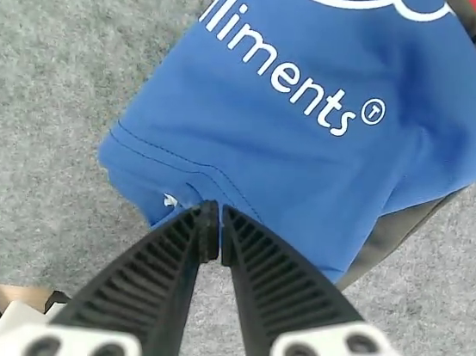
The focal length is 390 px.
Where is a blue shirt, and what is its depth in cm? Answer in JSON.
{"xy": [329, 100], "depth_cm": 18.0}
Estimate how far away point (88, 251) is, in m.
0.260
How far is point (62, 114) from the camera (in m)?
0.233
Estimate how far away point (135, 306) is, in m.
0.085
